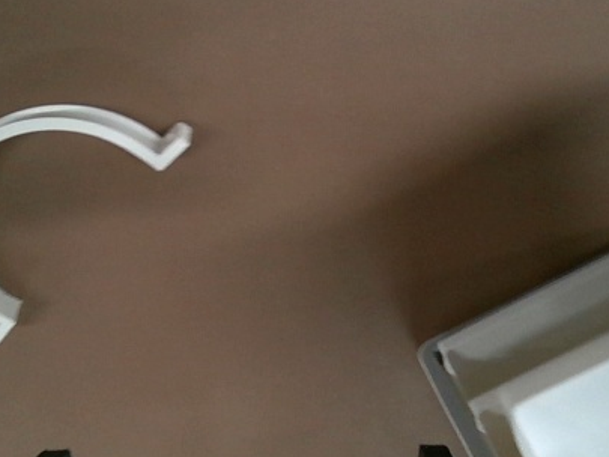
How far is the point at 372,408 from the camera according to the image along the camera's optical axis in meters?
0.52

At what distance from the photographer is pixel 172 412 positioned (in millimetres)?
475

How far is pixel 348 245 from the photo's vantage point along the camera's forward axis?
0.43 m

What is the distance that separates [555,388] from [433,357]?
0.11 metres

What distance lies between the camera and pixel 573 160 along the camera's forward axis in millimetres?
431

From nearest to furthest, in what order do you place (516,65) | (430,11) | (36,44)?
1. (36,44)
2. (430,11)
3. (516,65)

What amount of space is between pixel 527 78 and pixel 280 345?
264 mm

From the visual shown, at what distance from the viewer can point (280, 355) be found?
0.47 metres

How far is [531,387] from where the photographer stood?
40.6 cm

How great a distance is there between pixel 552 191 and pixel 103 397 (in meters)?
0.38

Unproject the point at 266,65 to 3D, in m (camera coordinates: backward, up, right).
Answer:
(-0.350, 0.098, -0.023)

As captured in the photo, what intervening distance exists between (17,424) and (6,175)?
0.711 feet

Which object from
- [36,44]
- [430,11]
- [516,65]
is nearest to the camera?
[36,44]

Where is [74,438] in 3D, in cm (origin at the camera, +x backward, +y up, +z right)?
(-46.8, -17.2, -18.9)

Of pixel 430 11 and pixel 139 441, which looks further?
pixel 139 441

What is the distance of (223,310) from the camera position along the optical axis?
1.423 feet

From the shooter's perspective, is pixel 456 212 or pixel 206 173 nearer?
pixel 206 173

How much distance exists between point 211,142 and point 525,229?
251 millimetres

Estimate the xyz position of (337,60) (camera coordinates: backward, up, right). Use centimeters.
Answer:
(-35.8, 10.2, 2.0)

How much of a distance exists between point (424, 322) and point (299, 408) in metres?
0.13

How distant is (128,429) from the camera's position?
47.4 centimetres

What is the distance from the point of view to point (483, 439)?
0.41 meters

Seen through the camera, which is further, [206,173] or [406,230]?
[406,230]
